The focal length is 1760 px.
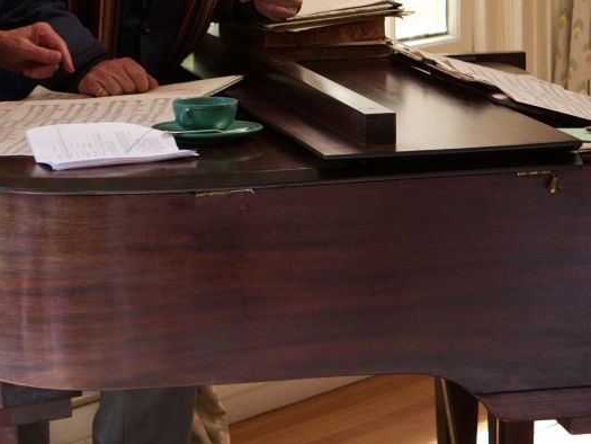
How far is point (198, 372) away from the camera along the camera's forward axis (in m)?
2.15

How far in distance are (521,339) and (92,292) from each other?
0.52 meters

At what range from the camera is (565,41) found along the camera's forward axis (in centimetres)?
532

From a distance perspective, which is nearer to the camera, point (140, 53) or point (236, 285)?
point (236, 285)

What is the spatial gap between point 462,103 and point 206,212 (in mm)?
522

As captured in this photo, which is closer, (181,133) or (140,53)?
(181,133)

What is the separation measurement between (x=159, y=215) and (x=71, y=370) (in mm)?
217

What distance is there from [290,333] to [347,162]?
0.22 metres

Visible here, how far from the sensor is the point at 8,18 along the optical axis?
9.72 ft

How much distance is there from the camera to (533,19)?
5283mm

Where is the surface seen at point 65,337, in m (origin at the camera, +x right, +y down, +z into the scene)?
(-0.27, 0.14, 2.14)

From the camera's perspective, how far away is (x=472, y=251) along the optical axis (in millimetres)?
2131

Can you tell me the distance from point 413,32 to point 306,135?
2.80 m

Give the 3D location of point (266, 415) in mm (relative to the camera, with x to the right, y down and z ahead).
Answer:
(-71, 479, 4440)

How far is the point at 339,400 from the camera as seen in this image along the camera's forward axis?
4547 mm

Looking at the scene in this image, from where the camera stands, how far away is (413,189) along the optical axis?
2.11m

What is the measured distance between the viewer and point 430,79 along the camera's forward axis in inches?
105

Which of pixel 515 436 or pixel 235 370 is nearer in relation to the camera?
pixel 235 370

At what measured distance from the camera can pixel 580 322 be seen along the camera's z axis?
217 cm

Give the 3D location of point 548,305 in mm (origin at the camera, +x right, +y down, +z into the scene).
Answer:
(312, 104, 2161)

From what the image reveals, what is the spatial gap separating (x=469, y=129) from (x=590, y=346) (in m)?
0.32
